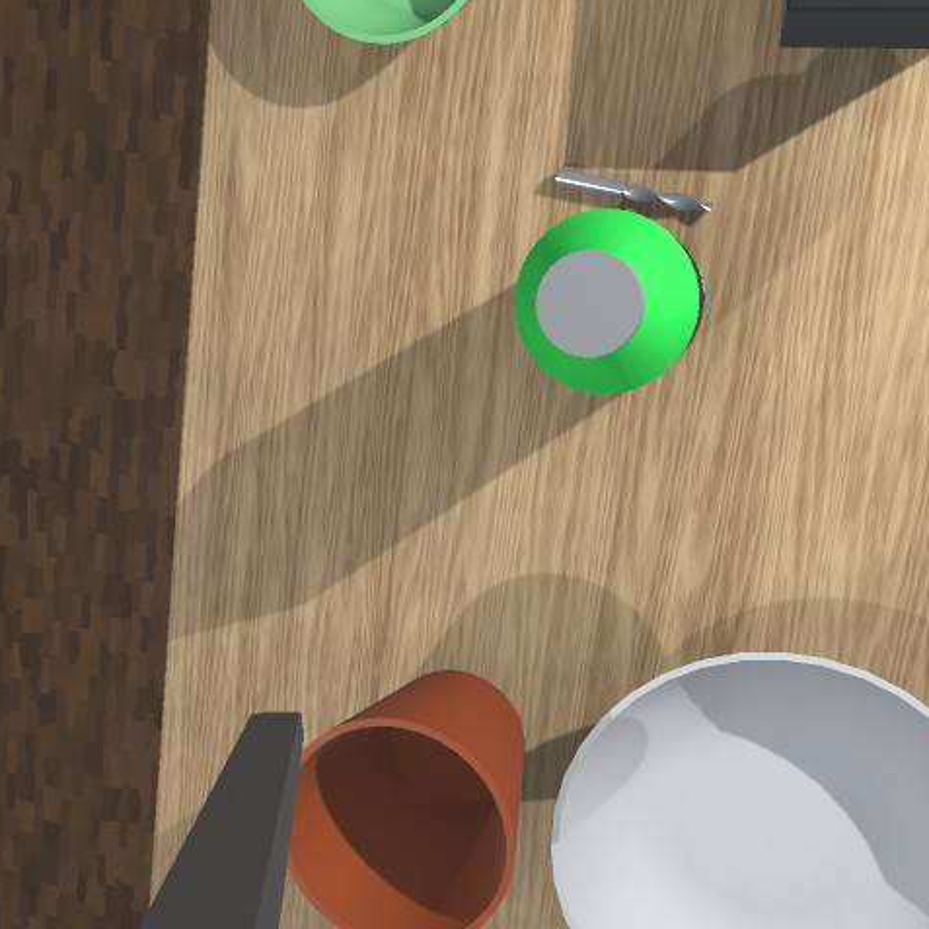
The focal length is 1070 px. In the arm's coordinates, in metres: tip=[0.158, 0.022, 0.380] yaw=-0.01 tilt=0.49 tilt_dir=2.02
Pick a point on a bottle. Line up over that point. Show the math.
Bottle: at (608, 300)
Going straight down, the gripper lands at: (748, 410)
Offset right in the image ≈ -0.040 m
Offset up in the image ≈ 0.045 m
Image right, in the arm's axes = (cos(yaw), sin(yaw)) = (cos(-0.01), sin(-0.01)) = (1.000, -0.010)
Image up, in the arm's axes = (-sin(yaw), cos(yaw)) = (0.010, 1.000)
Move = offset right × image right + offset up × image up = -0.040 × (1.000, -0.010) + 0.045 × (0.010, 1.000) = (-0.040, 0.045) m
New position = tip + move = (0.158, 0.022) + (-0.040, 0.045) = (0.118, 0.067) m
Length of the move = √((-0.040)² + 0.045²) = 0.060 m
Lined up before the move (within 0.02 m)? 0.060 ≥ 0.02, so no
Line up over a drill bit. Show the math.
Drill bit: at (626, 189)
Going straight down, the gripper lands at: (748, 410)
Offset right in the image ≈ -0.048 m
Offset up in the image ≈ 0.087 m
Image right, in the arm's axes = (cos(yaw), sin(yaw)) = (cos(-0.01), sin(-0.01)) = (1.000, -0.010)
Image up, in the arm's axes = (-sin(yaw), cos(yaw)) = (0.010, 1.000)
Move = offset right × image right + offset up × image up = -0.048 × (1.000, -0.010) + 0.087 × (0.010, 1.000) = (-0.047, 0.087) m
New position = tip + move = (0.158, 0.022) + (-0.047, 0.087) = (0.111, 0.109) m
Length of the move = √((-0.047)² + 0.087²) = 0.099 m
Lined up before the move (within 0.02 m)? 0.099 ≥ 0.02, so no
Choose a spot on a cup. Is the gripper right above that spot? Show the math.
Cup: at (411, 809)
Going straight down, the gripper lands at: (748, 410)
Offset right in the image ≈ -0.138 m
Offset up in the image ≈ -0.171 m
Image right, in the arm's axes = (cos(yaw), sin(yaw)) = (cos(-0.01), sin(-0.01)) = (1.000, -0.010)
Image up, in the arm's axes = (-sin(yaw), cos(yaw)) = (0.010, 1.000)
Move = offset right × image right + offset up × image up = -0.138 × (1.000, -0.010) + (-0.171) × (0.010, 1.000) = (-0.140, -0.170) m
New position = tip + move = (0.158, 0.022) + (-0.140, -0.170) = (0.018, -0.148) m
Length of the move = √((-0.140)² + (-0.170)²) = 0.220 m
Lined up (within 0.02 m)? 0.220 ≥ 0.02, so no
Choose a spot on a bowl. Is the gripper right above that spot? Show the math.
Bowl: at (780, 807)
Going straight down, the gripper lands at: (748, 410)
Offset right in the image ≈ 0.015 m
Offset up in the image ≈ -0.163 m
Image right, in the arm's axes = (cos(yaw), sin(yaw)) = (cos(-0.01), sin(-0.01)) = (1.000, -0.010)
Image up, in the arm's axes = (-sin(yaw), cos(yaw)) = (0.010, 1.000)
Move = offset right × image right + offset up × image up = 0.015 × (1.000, -0.010) + (-0.163) × (0.010, 1.000) = (0.013, -0.163) m
New position = tip + move = (0.158, 0.022) + (0.013, -0.163) = (0.171, -0.141) m
Length of the move = √(0.013² + (-0.163)²) = 0.164 m
Lined up (within 0.02 m)? 0.164 ≥ 0.02, so no
